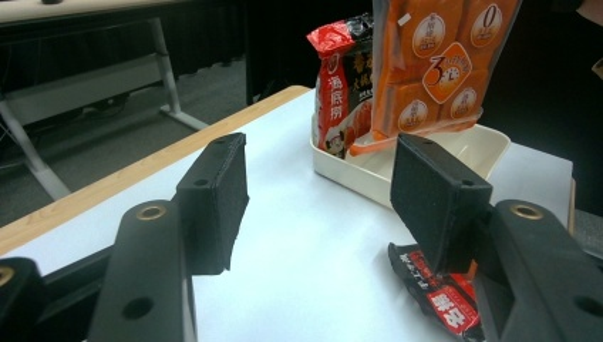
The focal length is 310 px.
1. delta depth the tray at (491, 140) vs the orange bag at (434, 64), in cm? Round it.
10 cm
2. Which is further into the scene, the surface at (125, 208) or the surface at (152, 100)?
the surface at (152, 100)
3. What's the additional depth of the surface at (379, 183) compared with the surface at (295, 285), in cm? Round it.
7 cm
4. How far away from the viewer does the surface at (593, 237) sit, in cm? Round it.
126 cm
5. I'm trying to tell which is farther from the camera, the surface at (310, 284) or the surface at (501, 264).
the surface at (310, 284)
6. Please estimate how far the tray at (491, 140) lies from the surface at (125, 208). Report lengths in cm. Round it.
49 cm
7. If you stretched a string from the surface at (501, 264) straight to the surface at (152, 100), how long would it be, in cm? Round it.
241 cm
